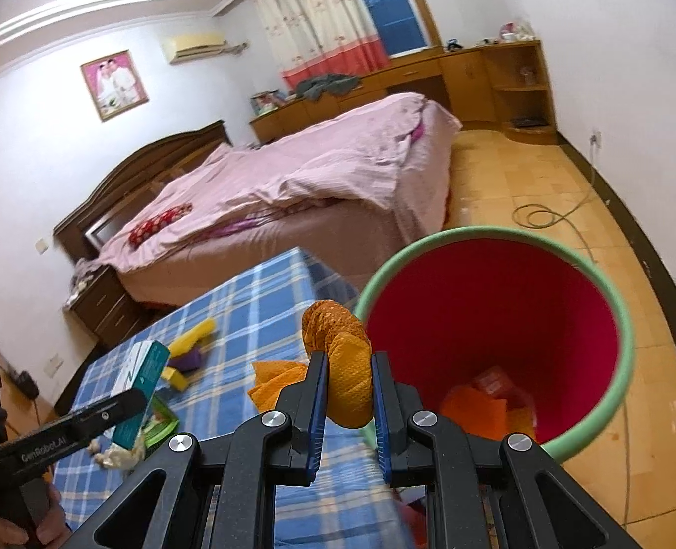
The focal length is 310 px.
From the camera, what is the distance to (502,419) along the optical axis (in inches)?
12.36

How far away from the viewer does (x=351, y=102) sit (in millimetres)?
2820

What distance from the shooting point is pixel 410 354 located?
0.34 metres

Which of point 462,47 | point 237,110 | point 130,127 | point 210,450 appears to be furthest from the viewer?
point 237,110

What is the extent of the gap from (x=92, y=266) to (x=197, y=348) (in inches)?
76.23

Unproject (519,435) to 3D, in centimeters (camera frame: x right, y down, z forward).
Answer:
(4.6, 4.1, 6.1)

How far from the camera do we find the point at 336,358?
0.11 meters

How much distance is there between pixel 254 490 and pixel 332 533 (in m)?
0.16

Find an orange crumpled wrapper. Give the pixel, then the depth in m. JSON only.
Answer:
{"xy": [347, 368], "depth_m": 0.107}

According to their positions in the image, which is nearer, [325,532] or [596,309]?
[325,532]

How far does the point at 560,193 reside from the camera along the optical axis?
49.83 inches

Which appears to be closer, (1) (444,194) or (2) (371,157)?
(2) (371,157)

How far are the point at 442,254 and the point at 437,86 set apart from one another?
9.709 feet

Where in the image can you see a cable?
[543,214]

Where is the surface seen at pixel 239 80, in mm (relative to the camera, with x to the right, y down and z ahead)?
(-1271, -2447, 3184)

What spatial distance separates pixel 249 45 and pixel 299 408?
169.84 inches

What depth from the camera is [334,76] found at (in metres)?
2.85

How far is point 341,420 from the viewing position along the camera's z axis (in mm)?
103

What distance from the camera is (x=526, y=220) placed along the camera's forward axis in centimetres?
121.4
